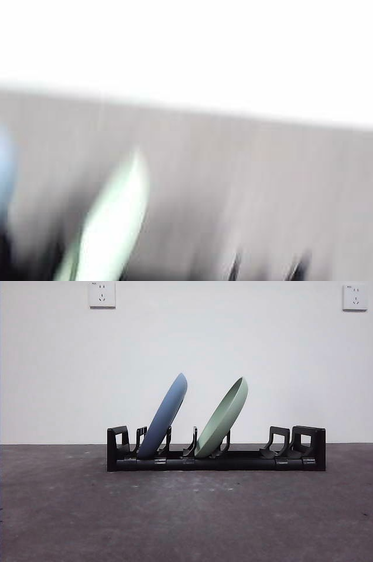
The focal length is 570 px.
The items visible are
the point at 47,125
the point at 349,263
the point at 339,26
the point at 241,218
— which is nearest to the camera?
the point at 349,263

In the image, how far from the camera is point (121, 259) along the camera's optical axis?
0.406m

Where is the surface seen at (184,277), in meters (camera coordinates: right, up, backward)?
(-0.003, -0.140, -0.577)

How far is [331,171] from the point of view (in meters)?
0.684

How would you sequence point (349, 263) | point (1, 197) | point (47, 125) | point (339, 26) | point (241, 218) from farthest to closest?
point (47, 125)
point (339, 26)
point (241, 218)
point (349, 263)
point (1, 197)

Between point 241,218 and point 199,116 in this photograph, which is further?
point 199,116

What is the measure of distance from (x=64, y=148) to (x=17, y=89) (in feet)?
0.466

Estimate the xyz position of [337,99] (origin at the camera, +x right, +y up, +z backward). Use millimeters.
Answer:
(199, 54, -748)

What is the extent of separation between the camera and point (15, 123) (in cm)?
77.0

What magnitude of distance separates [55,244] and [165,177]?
185mm

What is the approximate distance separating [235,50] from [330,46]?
0.120 m

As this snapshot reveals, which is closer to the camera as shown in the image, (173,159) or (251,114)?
(173,159)

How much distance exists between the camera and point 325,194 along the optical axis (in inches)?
25.87

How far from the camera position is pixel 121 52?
31.21 inches

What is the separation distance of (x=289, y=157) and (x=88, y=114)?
0.894ft

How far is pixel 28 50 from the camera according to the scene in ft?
2.729

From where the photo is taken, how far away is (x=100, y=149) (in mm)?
730

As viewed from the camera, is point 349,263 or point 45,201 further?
point 45,201

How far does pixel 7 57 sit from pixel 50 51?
0.233 ft

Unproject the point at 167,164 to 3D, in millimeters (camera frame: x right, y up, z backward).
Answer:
(-23, -30, -707)

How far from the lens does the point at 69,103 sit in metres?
0.798

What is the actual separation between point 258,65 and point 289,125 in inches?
3.44

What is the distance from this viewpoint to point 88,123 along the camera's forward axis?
766 mm
